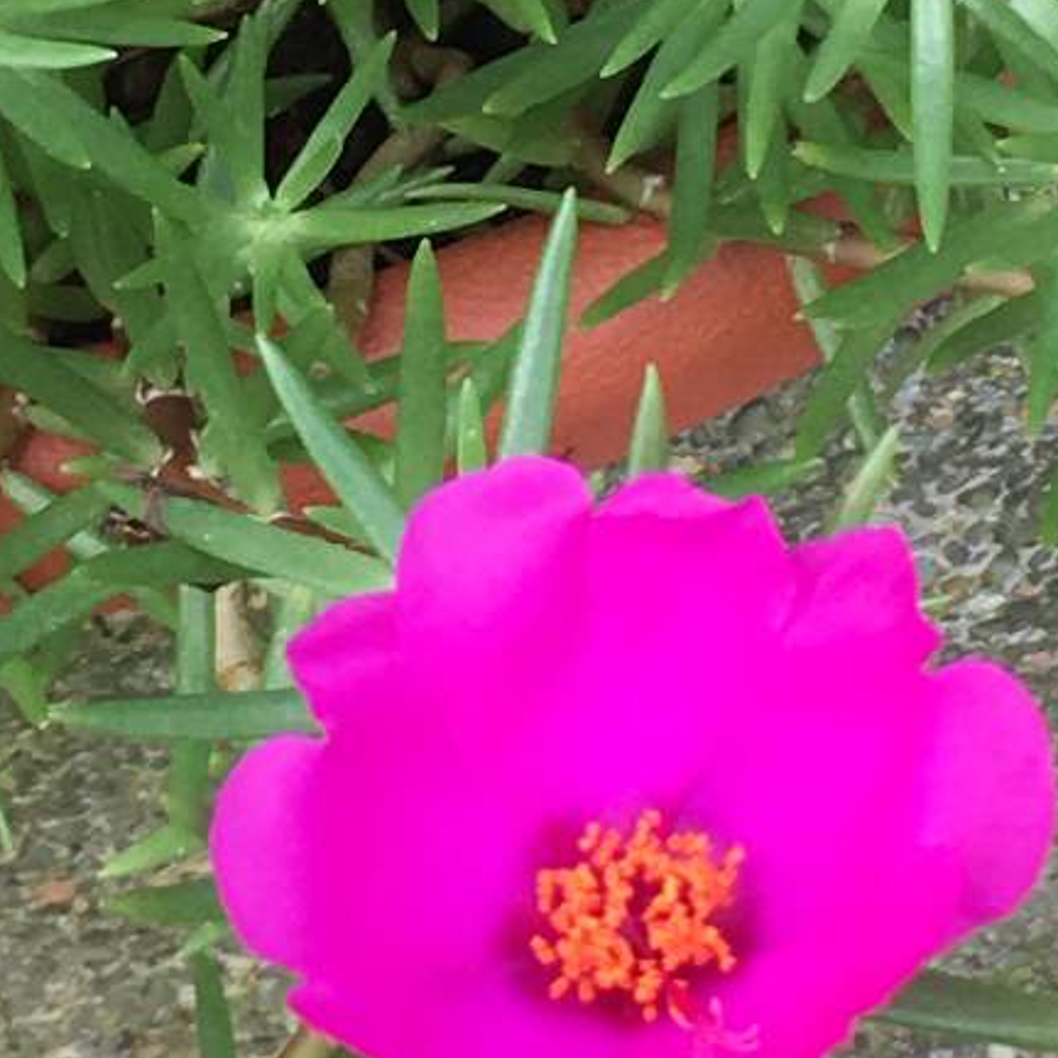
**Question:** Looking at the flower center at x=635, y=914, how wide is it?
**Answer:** Approx. 11 millimetres

